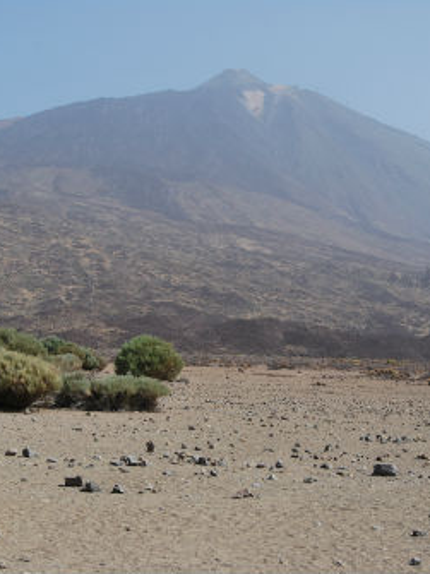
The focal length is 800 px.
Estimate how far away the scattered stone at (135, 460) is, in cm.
954.7
